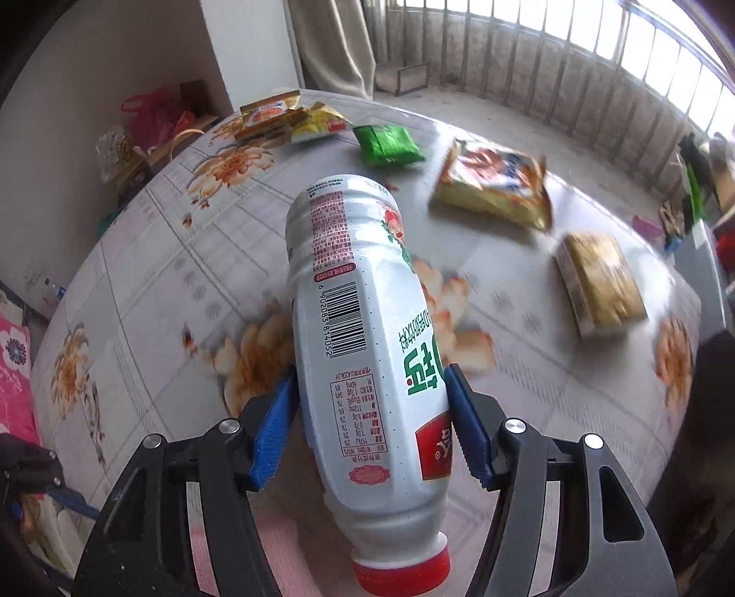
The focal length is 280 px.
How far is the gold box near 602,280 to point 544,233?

The estimated distance from point 544,233 to the gold box near 602,280 is 2.7 in.

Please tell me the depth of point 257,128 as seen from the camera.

Along the camera's viewing axis, point 257,128 is 11.5 in out.

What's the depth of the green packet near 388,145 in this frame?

The distance from the camera to the green packet near 388,145 comes out to 9.0 in.

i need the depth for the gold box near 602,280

The depth of the gold box near 602,280 is 5.4 in.

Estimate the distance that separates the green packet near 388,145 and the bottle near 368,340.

The vector from the green packet near 388,145 to the bottle near 368,340 has a length of 8.0 in.

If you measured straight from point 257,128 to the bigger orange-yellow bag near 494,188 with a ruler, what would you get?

The estimated distance from the bigger orange-yellow bag near 494,188 to point 257,128 is 11.8 in.

